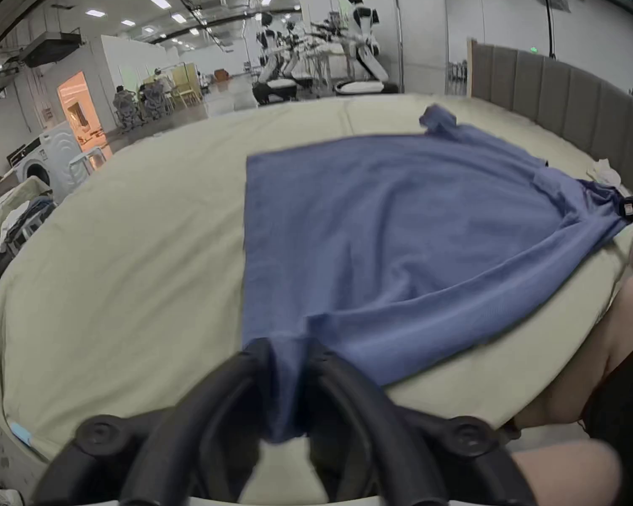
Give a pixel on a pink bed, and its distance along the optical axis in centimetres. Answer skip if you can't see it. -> skip
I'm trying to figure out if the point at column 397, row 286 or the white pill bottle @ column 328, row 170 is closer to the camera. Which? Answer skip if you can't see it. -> skip
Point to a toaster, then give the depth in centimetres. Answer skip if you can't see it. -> skip
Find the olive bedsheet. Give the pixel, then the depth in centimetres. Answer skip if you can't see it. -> column 141, row 263, 24.4 centimetres
